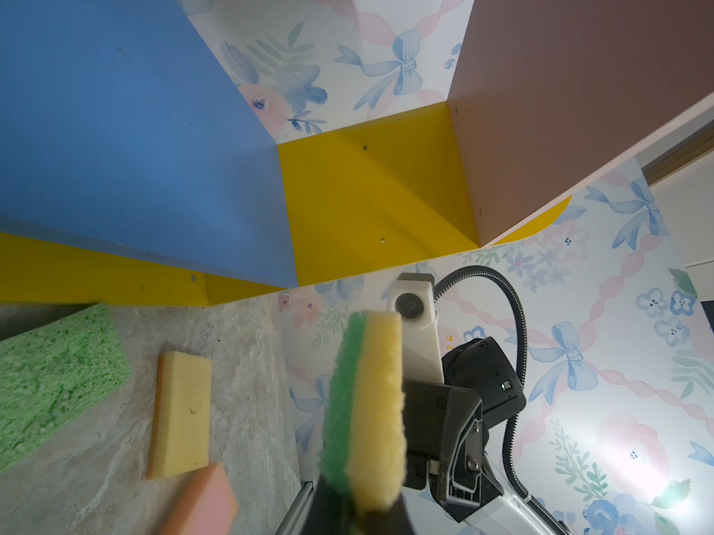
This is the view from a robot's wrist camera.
(1) Width of the small pale sponge located at (182, 409) please.
Solution: roughly 6.4 cm
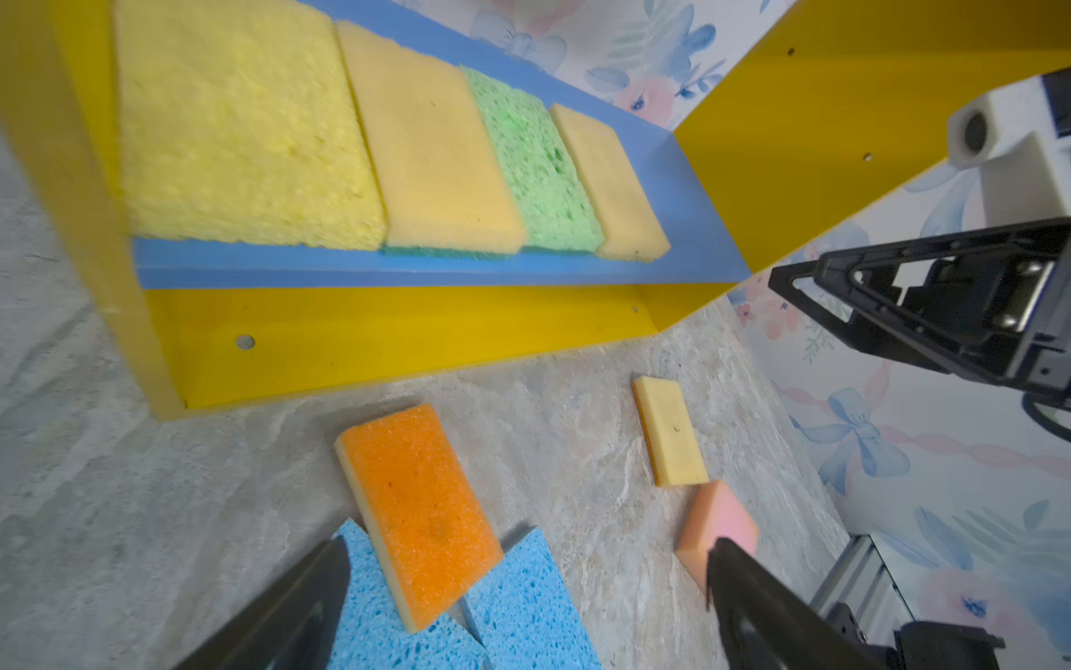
(2) Width of the orange sponge located at (437, 545) please.
Solution: roughly 6.9 cm
